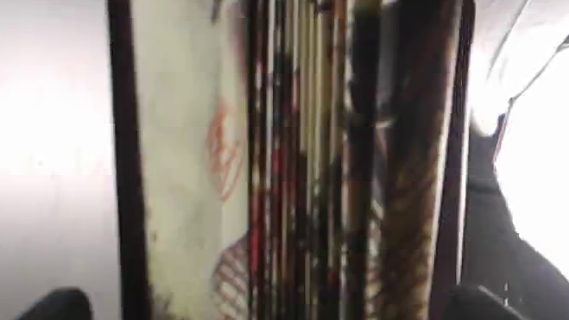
Check whether the distance from the camera to the folds at (302,194) is below 0.2 m.

Yes.

What's the distance to point (285,283) from the camera position?

0.148 m.

Point (142,177) and point (504,175): how much farther off is the second one?

2.699 m.

Which is the more faraway one, point (496,142) or point (46,15)?

Point (496,142).

Relative to the camera, is point (135,175) nearer than point (32,302)?

Yes.

Could you tell me how far apart the folds at (302,194) and point (135,175) really are?

0.041 m.

